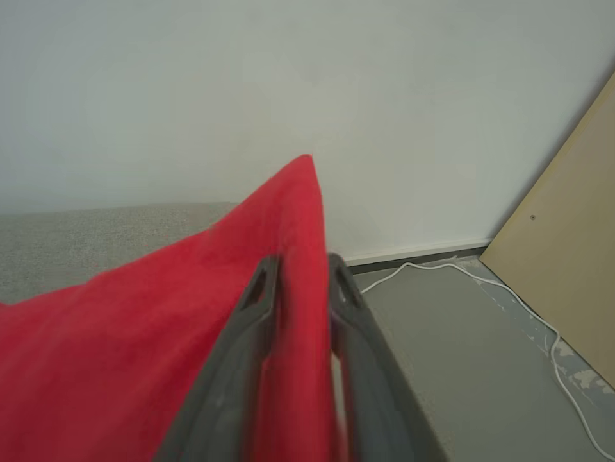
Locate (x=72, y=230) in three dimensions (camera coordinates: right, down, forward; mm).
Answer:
(-196, -1, 265)

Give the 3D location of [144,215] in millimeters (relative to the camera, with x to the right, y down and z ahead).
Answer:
(-160, -14, 313)

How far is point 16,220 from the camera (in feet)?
0.831

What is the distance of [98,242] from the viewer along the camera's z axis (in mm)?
264

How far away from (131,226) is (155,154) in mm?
155

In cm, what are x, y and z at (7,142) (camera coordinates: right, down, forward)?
(-33.8, -9.9, 35.6)

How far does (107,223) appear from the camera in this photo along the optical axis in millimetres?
286

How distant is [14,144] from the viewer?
1.178 ft

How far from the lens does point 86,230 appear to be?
0.270m

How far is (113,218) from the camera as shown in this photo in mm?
295

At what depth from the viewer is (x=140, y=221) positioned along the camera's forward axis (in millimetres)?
305

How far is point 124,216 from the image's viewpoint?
30.2 centimetres

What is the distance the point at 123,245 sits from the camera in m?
0.270
